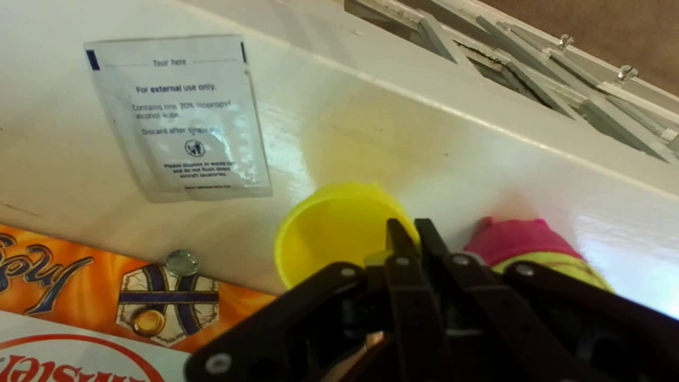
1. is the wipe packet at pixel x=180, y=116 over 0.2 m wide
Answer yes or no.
no
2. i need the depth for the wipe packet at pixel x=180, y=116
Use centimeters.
about 16.8 cm
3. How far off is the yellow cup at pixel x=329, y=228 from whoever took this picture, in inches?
about 7.4 in
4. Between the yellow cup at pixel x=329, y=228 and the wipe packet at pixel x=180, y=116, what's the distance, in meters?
about 0.083 m
